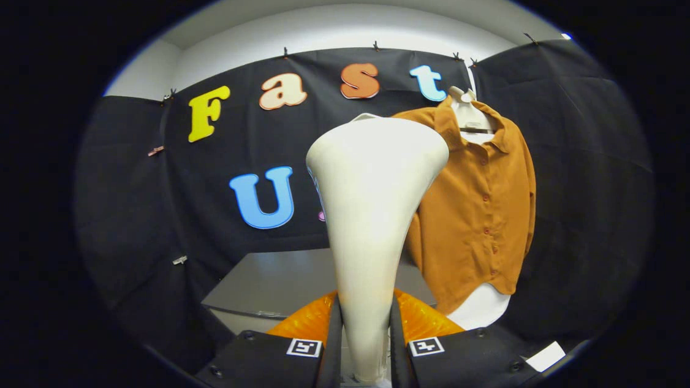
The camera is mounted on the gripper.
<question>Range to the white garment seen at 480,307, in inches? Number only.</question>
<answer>15.6</answer>
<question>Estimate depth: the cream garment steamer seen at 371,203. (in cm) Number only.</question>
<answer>10.9</answer>
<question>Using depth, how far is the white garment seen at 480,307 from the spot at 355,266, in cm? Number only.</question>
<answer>59.1</answer>
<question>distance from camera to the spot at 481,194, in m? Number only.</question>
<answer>0.406</answer>
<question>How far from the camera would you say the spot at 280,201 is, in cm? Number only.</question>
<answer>94.6</answer>
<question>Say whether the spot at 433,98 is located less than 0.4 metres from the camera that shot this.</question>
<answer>no</answer>
